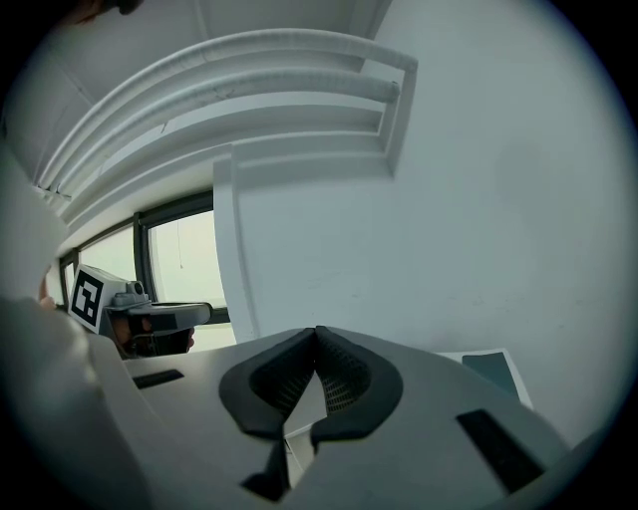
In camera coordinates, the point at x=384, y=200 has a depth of 826mm.
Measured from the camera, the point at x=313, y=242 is 756mm away.
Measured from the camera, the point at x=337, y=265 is 768mm away.
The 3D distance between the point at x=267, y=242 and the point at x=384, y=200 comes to 700mm.
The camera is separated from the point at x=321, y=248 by 761mm.
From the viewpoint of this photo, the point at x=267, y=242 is 722mm away.
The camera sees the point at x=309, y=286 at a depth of 743mm.
